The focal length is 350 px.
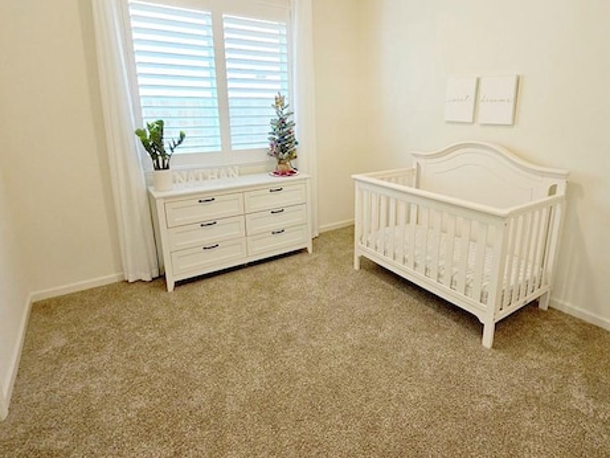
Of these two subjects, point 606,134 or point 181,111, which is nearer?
point 606,134

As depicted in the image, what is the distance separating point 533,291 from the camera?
7.04 feet

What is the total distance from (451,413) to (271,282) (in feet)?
5.22

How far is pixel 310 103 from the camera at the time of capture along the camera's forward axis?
324 centimetres

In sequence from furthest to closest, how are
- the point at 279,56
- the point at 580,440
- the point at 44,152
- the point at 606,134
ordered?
the point at 279,56 → the point at 44,152 → the point at 606,134 → the point at 580,440

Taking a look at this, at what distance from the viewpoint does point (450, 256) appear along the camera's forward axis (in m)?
2.08

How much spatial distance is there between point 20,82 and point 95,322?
1.58m

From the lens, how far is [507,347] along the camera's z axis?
1951 mm

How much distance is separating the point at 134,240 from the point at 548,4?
3239 millimetres

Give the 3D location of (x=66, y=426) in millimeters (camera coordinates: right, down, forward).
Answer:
(-997, 829, 1694)

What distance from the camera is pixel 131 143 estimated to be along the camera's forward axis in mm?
2607

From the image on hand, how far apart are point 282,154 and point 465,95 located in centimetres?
161

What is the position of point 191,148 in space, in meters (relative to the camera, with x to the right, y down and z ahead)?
(-0.92, -0.68, 3.00)

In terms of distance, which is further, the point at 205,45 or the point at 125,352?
the point at 205,45

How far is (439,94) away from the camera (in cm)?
276

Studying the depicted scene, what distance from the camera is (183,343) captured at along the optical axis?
86.1 inches

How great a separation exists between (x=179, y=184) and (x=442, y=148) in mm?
2156

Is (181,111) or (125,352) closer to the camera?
(125,352)

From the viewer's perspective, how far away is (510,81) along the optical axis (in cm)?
221

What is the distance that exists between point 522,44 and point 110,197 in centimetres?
310

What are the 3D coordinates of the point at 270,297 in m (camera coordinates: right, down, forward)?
(-0.23, 0.48, 2.63)

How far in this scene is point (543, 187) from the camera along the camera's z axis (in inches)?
83.8

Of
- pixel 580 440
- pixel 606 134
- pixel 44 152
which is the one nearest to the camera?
pixel 580 440
